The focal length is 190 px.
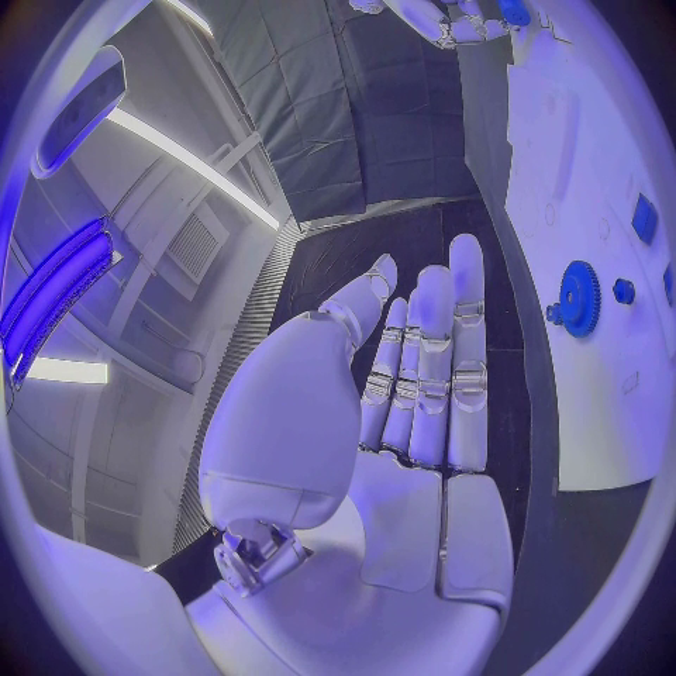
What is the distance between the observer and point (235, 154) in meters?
1.489

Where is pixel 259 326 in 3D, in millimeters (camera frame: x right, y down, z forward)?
(-584, -85, 1301)

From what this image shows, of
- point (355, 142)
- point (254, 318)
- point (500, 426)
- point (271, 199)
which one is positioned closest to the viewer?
point (500, 426)

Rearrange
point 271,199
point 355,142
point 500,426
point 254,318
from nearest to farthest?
1. point 500,426
2. point 355,142
3. point 254,318
4. point 271,199

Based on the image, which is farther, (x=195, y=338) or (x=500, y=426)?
(x=195, y=338)

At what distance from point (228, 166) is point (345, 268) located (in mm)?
1576

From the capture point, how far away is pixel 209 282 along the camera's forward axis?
1472 millimetres

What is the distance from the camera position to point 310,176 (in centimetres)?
123.2

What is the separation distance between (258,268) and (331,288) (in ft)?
3.617

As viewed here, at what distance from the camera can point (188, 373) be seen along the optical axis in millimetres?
1262

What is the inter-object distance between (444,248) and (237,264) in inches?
69.94

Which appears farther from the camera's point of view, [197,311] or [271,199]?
[271,199]

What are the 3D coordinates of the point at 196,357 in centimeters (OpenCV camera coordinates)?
(-120.3, 10.7, 132.8)

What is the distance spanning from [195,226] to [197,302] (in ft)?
1.885

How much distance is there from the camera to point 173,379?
3.897ft

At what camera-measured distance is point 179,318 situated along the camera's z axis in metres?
1.259

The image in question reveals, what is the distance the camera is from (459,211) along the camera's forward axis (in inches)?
37.77

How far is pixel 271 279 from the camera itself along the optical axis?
1.510 meters

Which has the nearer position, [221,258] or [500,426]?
[500,426]

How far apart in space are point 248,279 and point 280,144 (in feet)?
3.403

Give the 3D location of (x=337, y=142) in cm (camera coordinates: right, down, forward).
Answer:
(-2.7, -104.3, 101.2)

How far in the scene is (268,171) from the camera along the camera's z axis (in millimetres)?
2036

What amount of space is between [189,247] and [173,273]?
0.797 feet
